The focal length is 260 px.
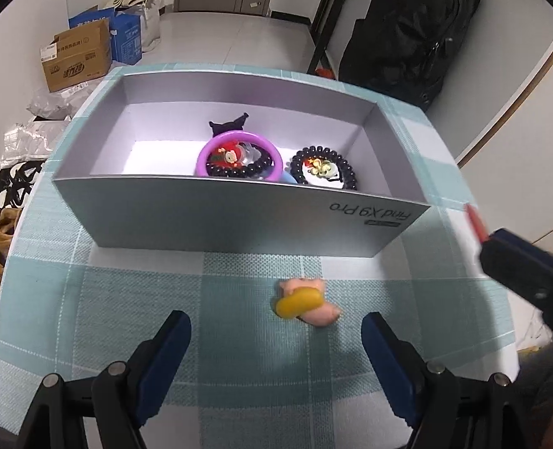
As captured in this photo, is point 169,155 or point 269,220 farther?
point 169,155

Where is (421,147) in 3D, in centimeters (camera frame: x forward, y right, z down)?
(26.4, 17.3, -9.7)

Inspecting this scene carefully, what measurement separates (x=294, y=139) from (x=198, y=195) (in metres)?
0.12

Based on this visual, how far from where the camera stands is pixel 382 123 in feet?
0.52

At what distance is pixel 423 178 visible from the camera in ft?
0.76

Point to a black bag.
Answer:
[413,29]

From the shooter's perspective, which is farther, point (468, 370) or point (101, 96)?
point (101, 96)

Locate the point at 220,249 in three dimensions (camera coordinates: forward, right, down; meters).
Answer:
(0.141, -0.031, 0.013)

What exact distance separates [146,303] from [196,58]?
137.9 cm

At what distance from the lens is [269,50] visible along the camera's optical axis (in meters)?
1.28

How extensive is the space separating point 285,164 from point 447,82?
489 millimetres

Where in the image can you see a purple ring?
[239, 154]

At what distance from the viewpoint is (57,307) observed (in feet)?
0.34

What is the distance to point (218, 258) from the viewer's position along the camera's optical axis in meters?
0.14

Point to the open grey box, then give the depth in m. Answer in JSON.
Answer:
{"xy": [234, 221], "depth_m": 0.118}

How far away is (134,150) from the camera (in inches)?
6.75

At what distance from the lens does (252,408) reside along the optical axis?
0.339ft

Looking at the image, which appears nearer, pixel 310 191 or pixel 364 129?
pixel 310 191

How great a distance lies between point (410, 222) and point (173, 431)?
0.544 feet

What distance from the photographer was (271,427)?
0.10 meters
